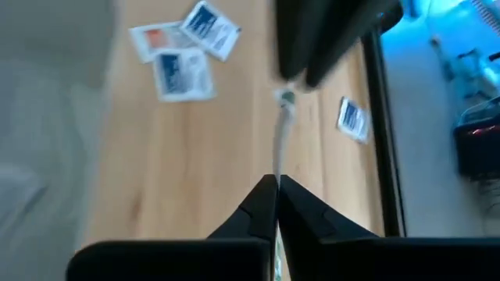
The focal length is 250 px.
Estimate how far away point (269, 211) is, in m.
0.071
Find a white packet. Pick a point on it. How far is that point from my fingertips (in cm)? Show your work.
Where the fingertips would meet: at (279, 183), depth ≈ 10.9 cm
White packet: at (211, 30), depth ≈ 25.1 cm
Forward = object depth - fingertip depth = 25.1 - 10.9 = 14.2 cm
Right of the fingertips ≈ -5.4 cm
Down from the fingertips ≈ -12.9 cm
Straight-line distance = √(forward² + right² + down²) = √(14.2² + (-5.4)² + (-12.9)²) = 19.9 cm
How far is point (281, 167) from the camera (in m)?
0.255
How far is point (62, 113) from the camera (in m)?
0.170
